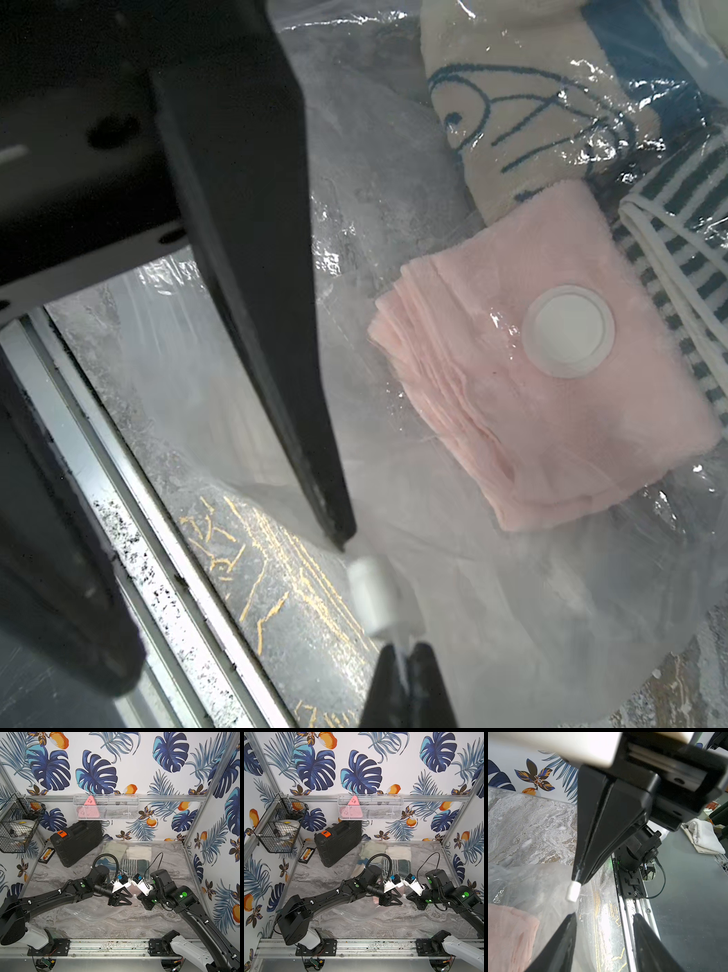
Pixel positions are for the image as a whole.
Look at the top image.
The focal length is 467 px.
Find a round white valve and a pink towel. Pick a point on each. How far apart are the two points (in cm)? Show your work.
Round white valve: pixel (568, 331), depth: about 28.7 cm
Pink towel: pixel (544, 402), depth: about 29.1 cm
Difference across the image: about 4.3 cm
Depth difference = 29.1 - 28.7 = 0.4 cm
Straight-line distance = sqrt(difference across the image^2 + depth difference^2) = sqrt(4.3^2 + 0.4^2) = 4.3 cm
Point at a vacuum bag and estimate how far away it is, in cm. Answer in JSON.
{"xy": [557, 612], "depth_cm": 29.2}
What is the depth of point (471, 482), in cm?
30.8
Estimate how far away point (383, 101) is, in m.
0.365
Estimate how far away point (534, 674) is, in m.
0.287
